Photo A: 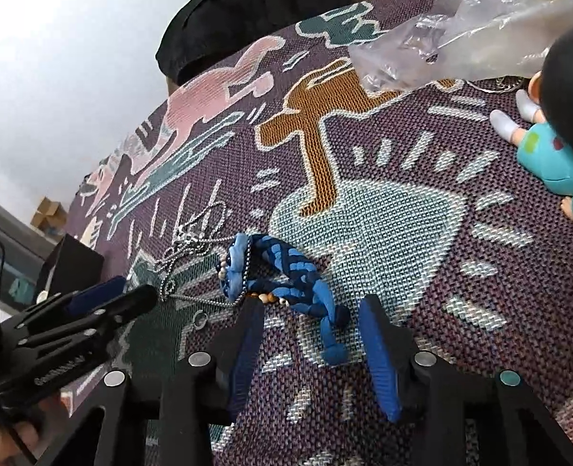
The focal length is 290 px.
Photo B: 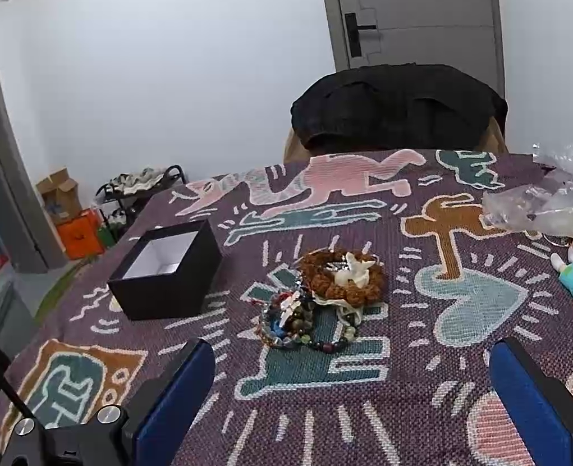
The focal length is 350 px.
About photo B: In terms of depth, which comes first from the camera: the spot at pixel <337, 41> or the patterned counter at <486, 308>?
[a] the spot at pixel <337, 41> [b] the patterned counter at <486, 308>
b
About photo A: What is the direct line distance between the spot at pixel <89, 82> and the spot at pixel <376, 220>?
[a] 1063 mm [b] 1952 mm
b
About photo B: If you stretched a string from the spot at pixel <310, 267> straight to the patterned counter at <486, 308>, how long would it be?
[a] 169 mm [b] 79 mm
a
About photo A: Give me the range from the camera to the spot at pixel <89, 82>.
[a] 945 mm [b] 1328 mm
b
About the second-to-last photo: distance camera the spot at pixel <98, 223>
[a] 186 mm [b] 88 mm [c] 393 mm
c
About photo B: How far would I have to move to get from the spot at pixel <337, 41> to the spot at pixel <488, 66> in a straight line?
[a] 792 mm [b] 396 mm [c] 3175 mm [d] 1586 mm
a
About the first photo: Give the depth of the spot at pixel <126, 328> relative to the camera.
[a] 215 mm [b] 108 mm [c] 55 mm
a
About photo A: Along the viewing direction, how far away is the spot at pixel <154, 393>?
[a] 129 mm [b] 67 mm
b
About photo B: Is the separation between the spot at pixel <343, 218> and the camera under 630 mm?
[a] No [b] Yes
b
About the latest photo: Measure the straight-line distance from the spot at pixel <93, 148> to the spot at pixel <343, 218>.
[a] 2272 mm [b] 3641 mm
a
